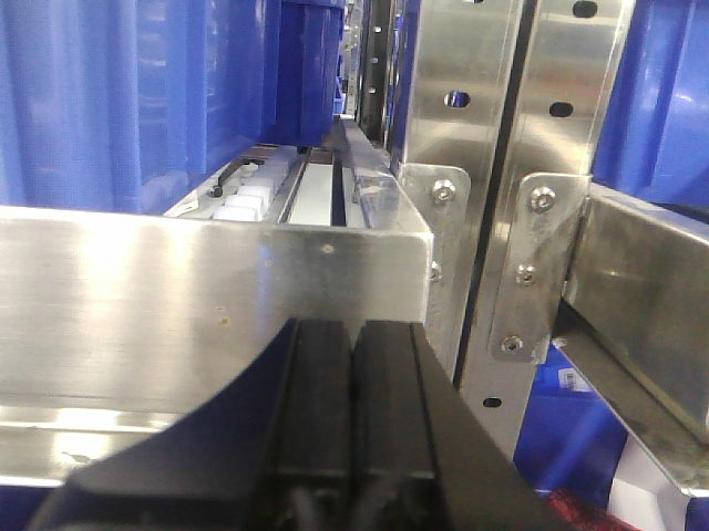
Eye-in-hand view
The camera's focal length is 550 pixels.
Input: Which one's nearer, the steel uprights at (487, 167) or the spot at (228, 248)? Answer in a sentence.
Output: Looking at the steel uprights at (487, 167) and the spot at (228, 248), what sits nearer the lens is the spot at (228, 248).
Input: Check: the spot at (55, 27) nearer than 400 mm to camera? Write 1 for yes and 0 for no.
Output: 1
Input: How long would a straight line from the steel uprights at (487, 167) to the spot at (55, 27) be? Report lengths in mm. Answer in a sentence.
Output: The vector from the steel uprights at (487, 167) to the spot at (55, 27) has a length of 211 mm.
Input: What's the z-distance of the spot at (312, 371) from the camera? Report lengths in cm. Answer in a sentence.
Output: The estimated depth of the spot at (312, 371) from the camera is 9.1 cm.
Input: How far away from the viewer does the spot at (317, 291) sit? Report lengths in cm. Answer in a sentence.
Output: In camera coordinates, the spot at (317, 291) has a depth of 18.5 cm.
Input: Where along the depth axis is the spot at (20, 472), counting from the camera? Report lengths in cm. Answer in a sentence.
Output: Looking through the camera, the spot at (20, 472) is about 22.0 cm away.
